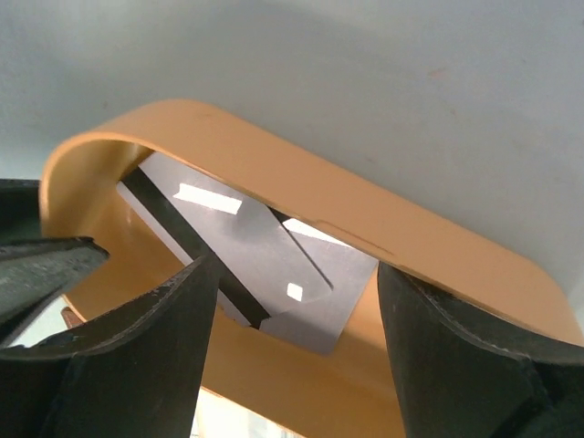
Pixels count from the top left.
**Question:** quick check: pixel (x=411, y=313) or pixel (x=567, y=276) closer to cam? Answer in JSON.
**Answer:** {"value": "pixel (x=411, y=313)"}

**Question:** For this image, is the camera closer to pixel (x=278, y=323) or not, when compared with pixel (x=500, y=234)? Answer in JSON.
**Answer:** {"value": false}

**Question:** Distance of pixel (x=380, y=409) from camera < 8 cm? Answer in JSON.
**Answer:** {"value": false}

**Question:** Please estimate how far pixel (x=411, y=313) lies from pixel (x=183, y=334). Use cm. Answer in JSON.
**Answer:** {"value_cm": 6.0}

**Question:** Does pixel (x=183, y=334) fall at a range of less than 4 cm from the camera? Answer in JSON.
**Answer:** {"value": false}

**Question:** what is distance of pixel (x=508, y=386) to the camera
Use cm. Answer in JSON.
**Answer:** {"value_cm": 5.6}

